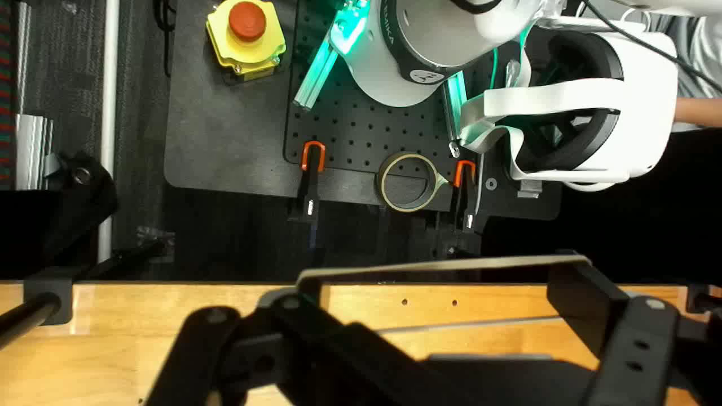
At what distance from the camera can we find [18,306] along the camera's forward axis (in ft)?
1.515

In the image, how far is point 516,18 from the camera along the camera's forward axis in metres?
0.383

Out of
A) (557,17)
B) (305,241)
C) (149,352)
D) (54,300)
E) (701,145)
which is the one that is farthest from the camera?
(305,241)

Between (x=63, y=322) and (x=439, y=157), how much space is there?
0.509 metres

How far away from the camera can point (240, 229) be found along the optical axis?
1.326 m

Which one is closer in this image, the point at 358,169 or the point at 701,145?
the point at 358,169

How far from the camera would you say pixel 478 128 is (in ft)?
1.836

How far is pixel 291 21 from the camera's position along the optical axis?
0.533 metres

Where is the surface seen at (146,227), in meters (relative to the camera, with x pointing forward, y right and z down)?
(1.249, -0.652, 0.066)

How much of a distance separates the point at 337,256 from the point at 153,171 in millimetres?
632

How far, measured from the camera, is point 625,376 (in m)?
0.081

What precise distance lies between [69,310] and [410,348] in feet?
1.414

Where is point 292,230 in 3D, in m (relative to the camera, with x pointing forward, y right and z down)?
(1.373, -0.232, 0.082)

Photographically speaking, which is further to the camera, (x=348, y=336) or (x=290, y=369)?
(x=290, y=369)

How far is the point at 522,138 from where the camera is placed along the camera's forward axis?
0.544 metres

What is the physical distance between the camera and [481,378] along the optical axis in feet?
0.293

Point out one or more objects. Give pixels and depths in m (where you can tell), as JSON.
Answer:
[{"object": "tan band", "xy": [440, 266]}, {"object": "yellow box", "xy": [236, 50], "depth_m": 0.478}, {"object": "dark bench", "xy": [225, 140], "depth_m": 0.524}, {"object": "red button", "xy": [247, 22], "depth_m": 0.466}, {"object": "white headset", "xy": [648, 119], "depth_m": 0.448}]

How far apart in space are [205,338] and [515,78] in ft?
1.998
